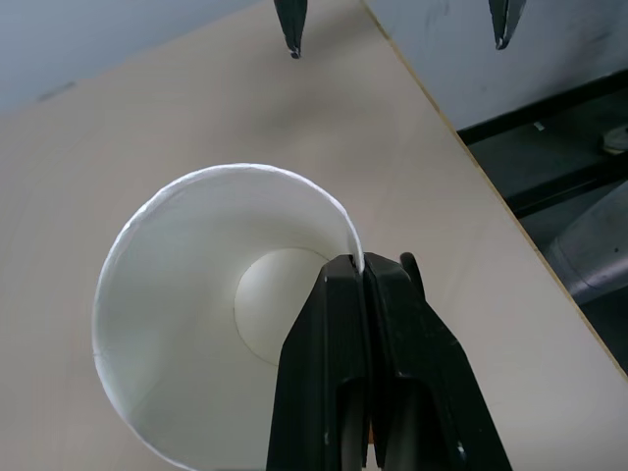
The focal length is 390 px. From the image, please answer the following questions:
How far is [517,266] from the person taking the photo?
0.918 ft

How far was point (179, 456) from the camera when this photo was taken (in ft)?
0.263

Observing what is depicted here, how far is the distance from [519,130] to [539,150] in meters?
0.075

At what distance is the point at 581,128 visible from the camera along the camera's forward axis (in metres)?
0.931

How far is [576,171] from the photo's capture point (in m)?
0.887

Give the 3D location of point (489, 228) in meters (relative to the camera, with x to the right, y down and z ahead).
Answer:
(0.136, -0.007, 0.299)

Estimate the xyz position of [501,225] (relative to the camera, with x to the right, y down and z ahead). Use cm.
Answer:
(14.5, -1.0, 29.7)

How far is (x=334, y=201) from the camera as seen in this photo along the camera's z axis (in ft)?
0.284

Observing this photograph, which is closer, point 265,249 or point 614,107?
point 265,249

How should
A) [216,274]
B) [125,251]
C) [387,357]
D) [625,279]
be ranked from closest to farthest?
[387,357]
[125,251]
[216,274]
[625,279]

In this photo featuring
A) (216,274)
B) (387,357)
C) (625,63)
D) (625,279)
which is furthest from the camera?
(625,63)

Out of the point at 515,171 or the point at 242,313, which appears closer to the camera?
the point at 242,313

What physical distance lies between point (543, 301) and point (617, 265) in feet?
0.608

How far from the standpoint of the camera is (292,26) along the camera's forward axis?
0.133m

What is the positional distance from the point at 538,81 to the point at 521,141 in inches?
5.54

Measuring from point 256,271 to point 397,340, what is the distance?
10.2 cm

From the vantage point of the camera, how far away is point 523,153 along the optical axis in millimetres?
940

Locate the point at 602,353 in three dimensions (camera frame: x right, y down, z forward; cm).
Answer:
(18.3, 7.4, 24.2)

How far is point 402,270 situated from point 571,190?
98.1 centimetres

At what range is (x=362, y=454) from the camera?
6.5cm

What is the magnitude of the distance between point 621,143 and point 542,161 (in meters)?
0.169

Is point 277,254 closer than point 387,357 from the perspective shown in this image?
No

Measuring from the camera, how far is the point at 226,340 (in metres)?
0.142
